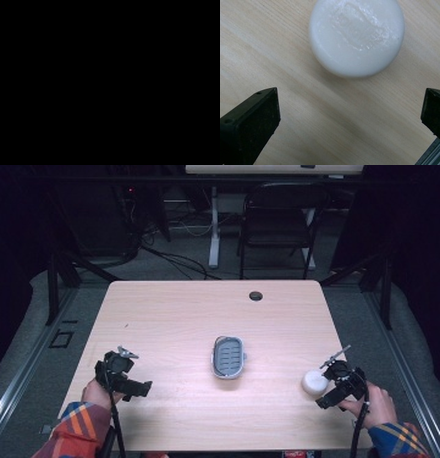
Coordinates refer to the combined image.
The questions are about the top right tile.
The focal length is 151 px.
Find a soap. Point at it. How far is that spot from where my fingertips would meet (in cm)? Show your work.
Where the fingertips would meet: pixel (349, 91), depth ~ 11.2 cm
Soap: pixel (357, 36), depth ~ 9.6 cm
Ahead = object depth - fingertip depth = 9.6 - 11.2 = -1.6 cm
Right of the fingertips ~ 0.4 cm
Down from the fingertips ~ -3.6 cm
Straight-line distance = sqrt(ahead**2 + right**2 + down**2) = sqrt((-1.6)**2 + 0.4**2 + (-3.6)**2) = 4.0 cm
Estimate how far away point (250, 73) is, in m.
0.134
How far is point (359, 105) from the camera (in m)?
0.139
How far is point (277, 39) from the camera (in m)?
0.131
